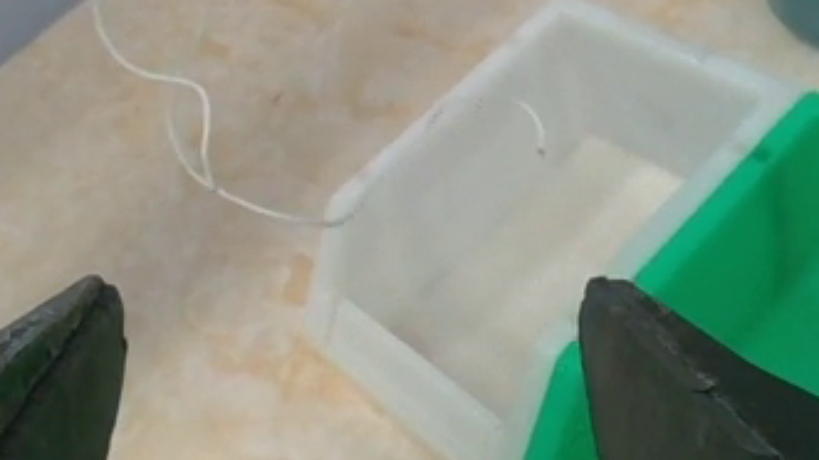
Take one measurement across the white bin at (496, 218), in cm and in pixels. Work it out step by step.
Real size ≈ 18.2 cm
Edge pixels: (382, 403), (647, 30)
Apparent size = √((647 - 382)² + (403 - 30)²) = 458 px
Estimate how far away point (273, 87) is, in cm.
60.8
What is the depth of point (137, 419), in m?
0.482
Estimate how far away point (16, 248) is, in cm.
58.4
